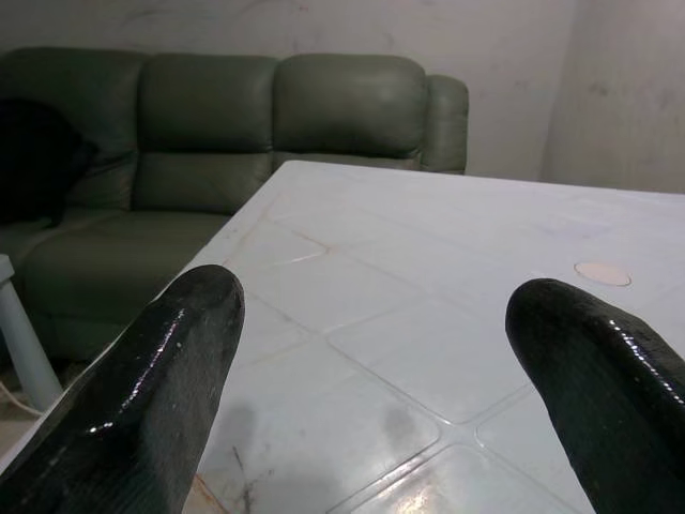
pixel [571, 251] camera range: 0.477m.
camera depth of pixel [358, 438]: 0.222m.
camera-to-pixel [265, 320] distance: 0.318m.
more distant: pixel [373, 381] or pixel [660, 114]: Pixel [660, 114].
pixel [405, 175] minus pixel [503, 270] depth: 0.431m.
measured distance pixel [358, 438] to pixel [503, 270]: 0.259m.
